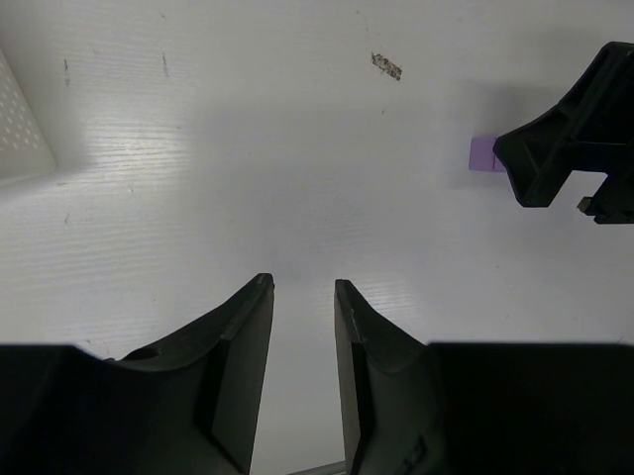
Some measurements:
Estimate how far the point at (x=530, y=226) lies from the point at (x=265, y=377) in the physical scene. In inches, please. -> About 12.2 in, straight-line.
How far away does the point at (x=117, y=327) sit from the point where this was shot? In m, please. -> The point at (x=117, y=327) sits about 0.307 m away.
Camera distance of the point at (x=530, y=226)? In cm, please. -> Estimated at 40.5 cm.
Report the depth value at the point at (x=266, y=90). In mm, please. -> Somewhere near 301 mm.
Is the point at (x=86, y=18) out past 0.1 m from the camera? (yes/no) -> yes
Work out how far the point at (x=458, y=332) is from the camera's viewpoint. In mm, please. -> Roughly 409 mm.
